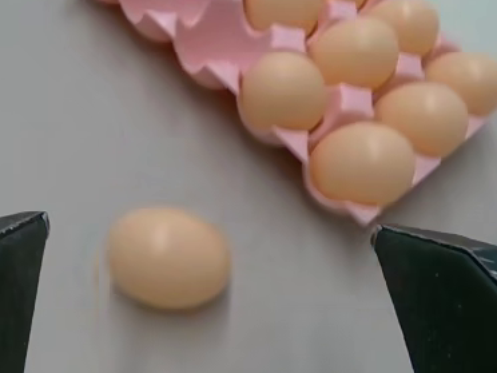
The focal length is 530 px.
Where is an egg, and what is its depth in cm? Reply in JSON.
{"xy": [167, 256], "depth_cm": 19.0}
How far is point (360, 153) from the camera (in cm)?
22.4
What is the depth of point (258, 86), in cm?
23.8
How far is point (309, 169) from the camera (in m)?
0.235
